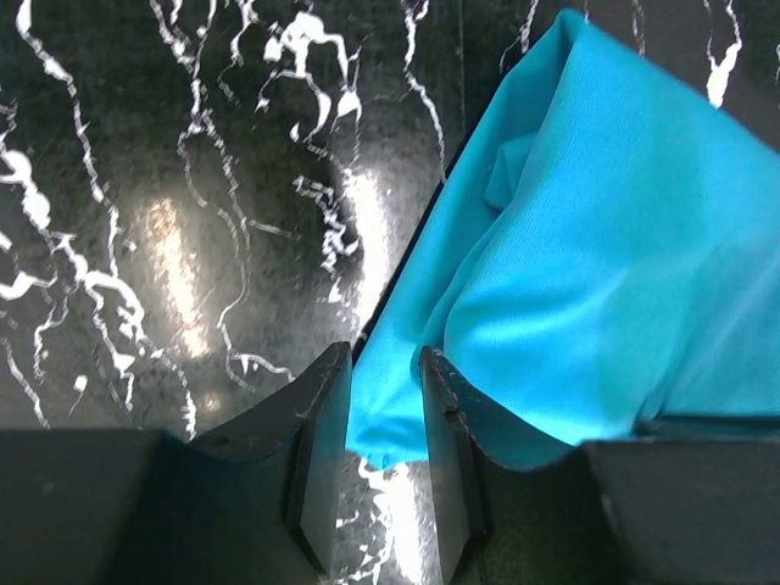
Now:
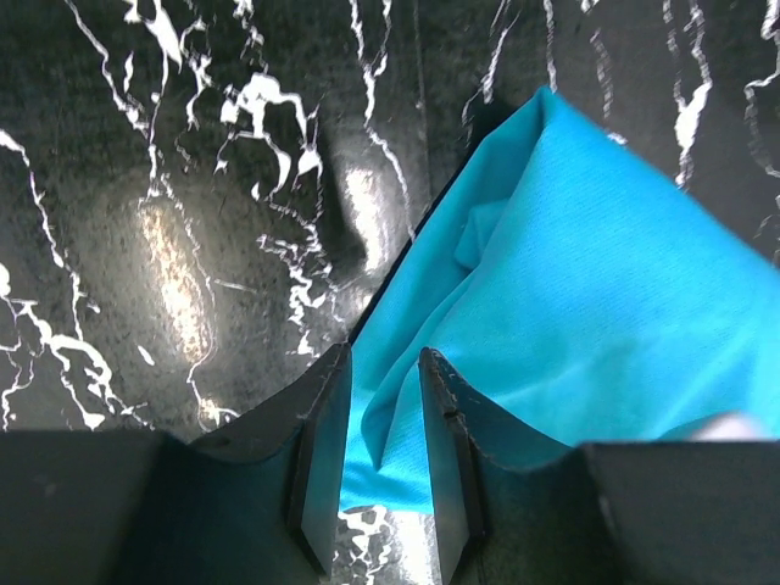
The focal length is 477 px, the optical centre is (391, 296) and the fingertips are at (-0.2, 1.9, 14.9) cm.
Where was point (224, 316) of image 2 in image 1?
[258, 259]
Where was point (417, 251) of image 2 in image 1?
[448, 194]
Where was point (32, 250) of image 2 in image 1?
[73, 182]
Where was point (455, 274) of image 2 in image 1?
[486, 216]
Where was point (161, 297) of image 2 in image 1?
[196, 237]
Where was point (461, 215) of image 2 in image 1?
[489, 155]
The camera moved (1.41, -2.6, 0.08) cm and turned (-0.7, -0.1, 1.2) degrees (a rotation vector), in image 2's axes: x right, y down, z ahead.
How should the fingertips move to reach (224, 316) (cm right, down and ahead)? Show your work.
In image 1: (258, 259)
Lens distortion: small
Corrected for the turn = (258, 259) rotated by (0.7, 0.1, -1.2) degrees = (258, 256)
Shift in y = 256 - 316 = -60 px
Pixels from centre = 256 - 296 = -40 px
Depth = (focal length * move down - pixels from centre * move ahead) / shift = (477 * (-2.6) - (-40) * 0.08) / (-60) = (-1240.2 - (-3.2)) / (-60) = -1237 / (-60) = 20.6 cm
Right of the camera = (x - centre x) * depth / focal length = (224 - 391) * 20.6 / 477 = -7.2 cm
Down from the camera = (y - centre y) * depth / focal length = (316 - 296) * 20.6 / 477 = 0.9 cm
Offset = (right, down, depth) - fingertips = (-7.2, 0.9, 20.6) - (-0.2, 1.9, 14.9) = (-7.0, -1.0, 5.7) cm
If I closed now, would that point be between the fingertips? no
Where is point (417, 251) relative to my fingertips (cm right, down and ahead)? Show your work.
In image 1: (448, 194)
Lens distortion: small
Corrected for the turn = (448, 194) rotated by (0.7, 0.1, -1.2) degrees = (447, 187)
Shift in y = 187 - 251 = -64 px
Pixels from centre = 187 - 296 = -109 px
Depth = (focal length * move down - pixels from centre * move ahead) / shift = (477 * (-2.6) - (-109) * 0.08) / (-64) = (-1240.2 - (-8.72)) / (-64) = -1231.48 / (-64) = 19.2 cm
Right of the camera = (x - centre x) * depth / focal length = (417 - 391) * 19.2 / 477 = 1.0 cm
Down from the camera = (y - centre y) * depth / focal length = (251 - 296) * 19.2 / 477 = -1.8 cm
Offset = (right, down, depth) - fingertips = (1.0, -1.8, 19.2) - (-0.2, 1.9, 14.9) = (1.2, -3.7, 4.3) cm
If I closed now, would that point be between the fingertips? no
